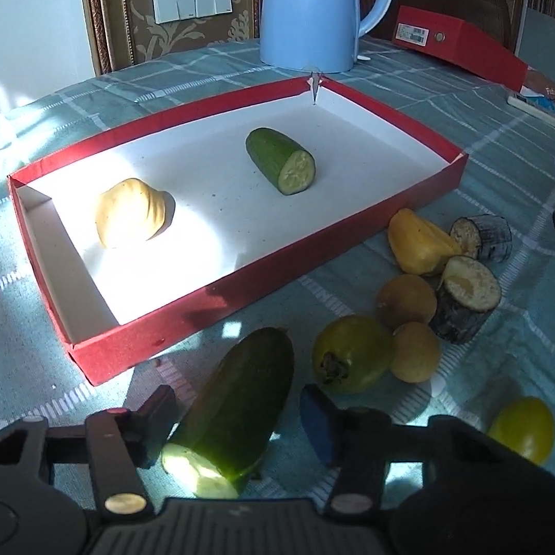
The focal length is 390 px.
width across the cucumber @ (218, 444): 31 mm.
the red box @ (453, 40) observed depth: 509 mm.
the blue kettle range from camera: 437 mm.
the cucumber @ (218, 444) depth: 124 mm.
